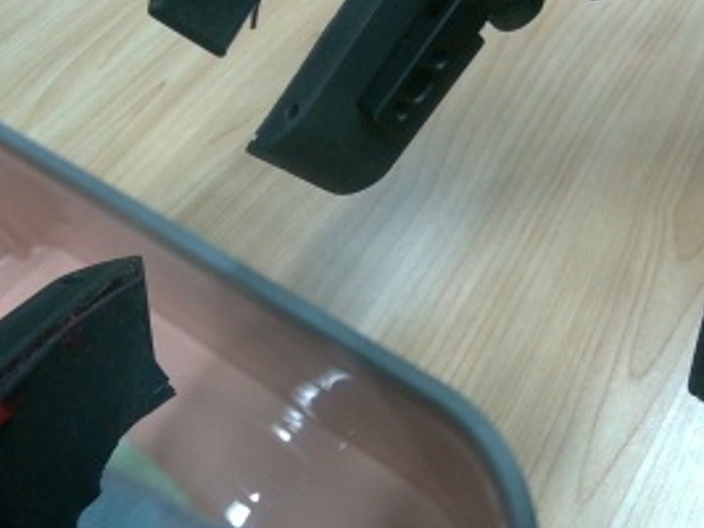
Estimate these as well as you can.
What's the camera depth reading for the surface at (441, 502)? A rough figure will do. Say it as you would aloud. Seven inches.
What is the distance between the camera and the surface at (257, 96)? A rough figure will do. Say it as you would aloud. Twelve inches.
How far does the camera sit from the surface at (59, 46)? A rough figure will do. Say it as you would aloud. Fourteen inches.
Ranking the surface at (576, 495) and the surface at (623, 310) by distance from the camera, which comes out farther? The surface at (623, 310).
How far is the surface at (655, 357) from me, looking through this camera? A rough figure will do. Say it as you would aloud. Eight inches.
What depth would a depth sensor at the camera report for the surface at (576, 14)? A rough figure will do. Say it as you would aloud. Twelve inches.
